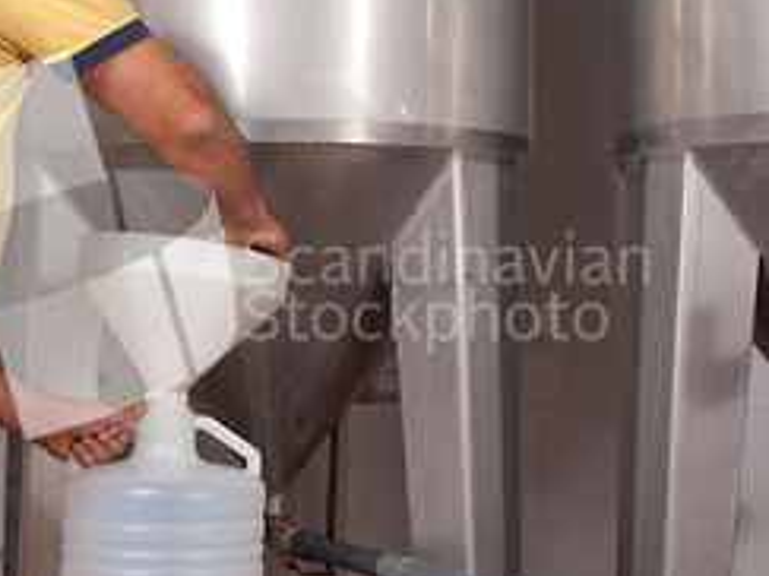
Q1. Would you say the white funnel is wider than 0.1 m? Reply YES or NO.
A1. YES

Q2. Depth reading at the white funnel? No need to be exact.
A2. about 2.3 m

